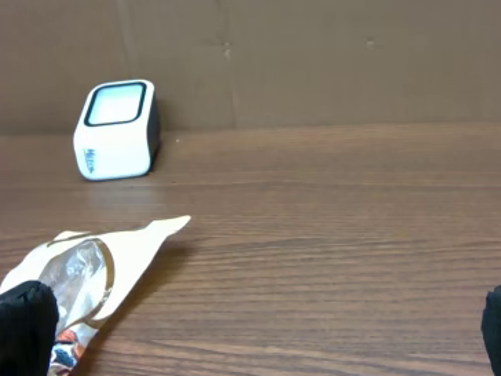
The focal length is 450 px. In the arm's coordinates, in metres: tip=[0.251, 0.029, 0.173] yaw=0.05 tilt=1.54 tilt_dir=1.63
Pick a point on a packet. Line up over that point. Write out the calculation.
Packet: pixel (91, 265)
Spot straight below the gripper: below the image
Gap right in the image ≈ -0.154 m
Gap up in the image ≈ 0.191 m
Image right, in the arm's axes = (cos(yaw), sin(yaw)) = (cos(0.05), sin(0.05)) = (0.999, 0.050)
Image up, in the arm's axes = (-sin(yaw), cos(yaw)) = (-0.050, 0.999)
Move = gap right × image right + gap up × image up = -0.154 × (0.999, 0.050) + 0.191 × (-0.050, 0.999) = (-0.163, 0.183) m
New position = tip + move = (0.251, 0.029) + (-0.163, 0.183) = (0.088, 0.212) m
Distance to move = √((-0.163)² + 0.183²) = 0.245 m
Lined up already (within 0.02 m)? 0.245 ≥ 0.02, so no
